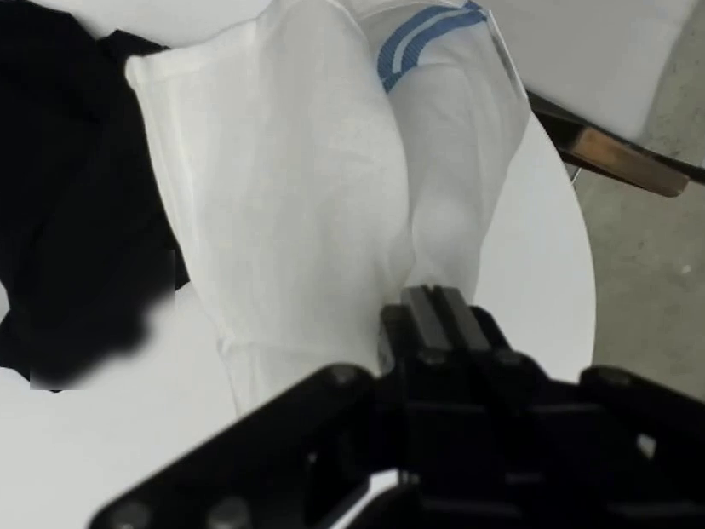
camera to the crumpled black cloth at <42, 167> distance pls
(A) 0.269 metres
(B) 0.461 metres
B
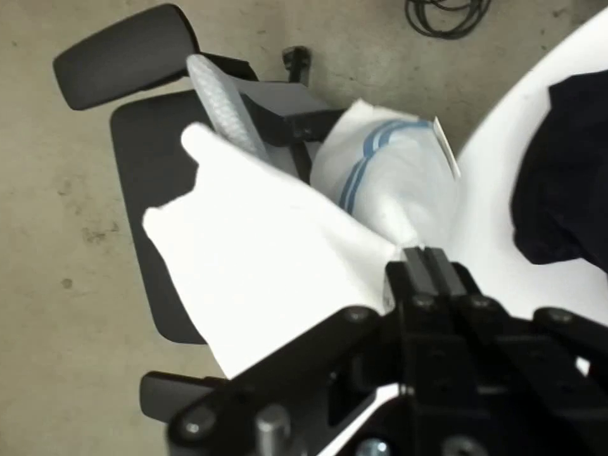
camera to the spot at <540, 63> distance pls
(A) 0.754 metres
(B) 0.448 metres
B
